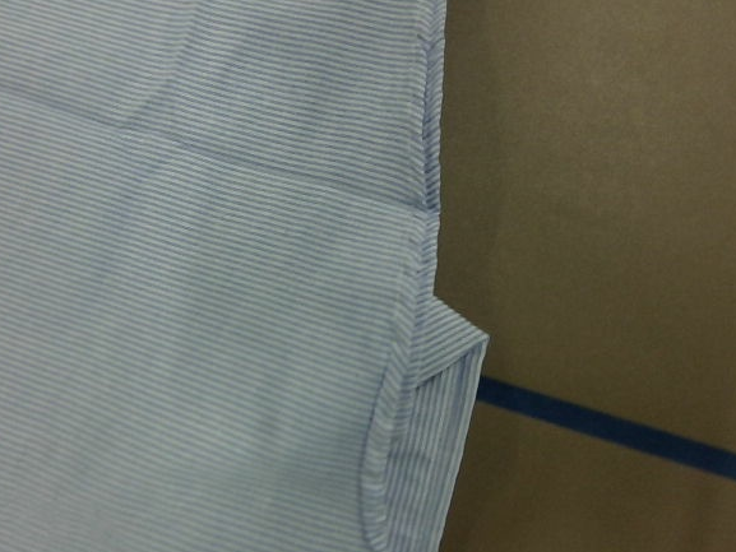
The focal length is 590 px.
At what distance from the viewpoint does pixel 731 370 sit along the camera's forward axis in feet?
0.74

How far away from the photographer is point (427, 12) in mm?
243

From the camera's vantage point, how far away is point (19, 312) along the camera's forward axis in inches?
9.98

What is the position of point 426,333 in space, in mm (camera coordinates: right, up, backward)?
(23, -22, -227)

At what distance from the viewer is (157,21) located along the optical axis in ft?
0.87

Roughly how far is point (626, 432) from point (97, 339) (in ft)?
0.70

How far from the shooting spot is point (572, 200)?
0.781 feet

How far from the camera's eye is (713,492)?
218 mm

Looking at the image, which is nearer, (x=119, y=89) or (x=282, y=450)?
(x=282, y=450)

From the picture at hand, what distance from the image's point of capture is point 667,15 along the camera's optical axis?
242 mm

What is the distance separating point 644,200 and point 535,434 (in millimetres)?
103

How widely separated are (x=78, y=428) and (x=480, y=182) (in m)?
0.19

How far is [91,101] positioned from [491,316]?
0.20 metres

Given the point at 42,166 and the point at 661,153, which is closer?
the point at 661,153

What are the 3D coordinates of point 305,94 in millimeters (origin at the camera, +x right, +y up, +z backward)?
(-26, 76, -248)

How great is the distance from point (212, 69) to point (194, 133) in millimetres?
30

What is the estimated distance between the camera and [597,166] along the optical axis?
0.24 metres

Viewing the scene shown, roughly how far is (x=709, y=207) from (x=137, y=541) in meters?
0.26

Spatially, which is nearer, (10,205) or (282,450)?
(282,450)

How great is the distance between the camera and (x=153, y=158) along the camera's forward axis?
25.4 centimetres

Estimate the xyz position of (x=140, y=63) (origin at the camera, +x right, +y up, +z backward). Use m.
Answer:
(-0.101, 0.095, -0.262)
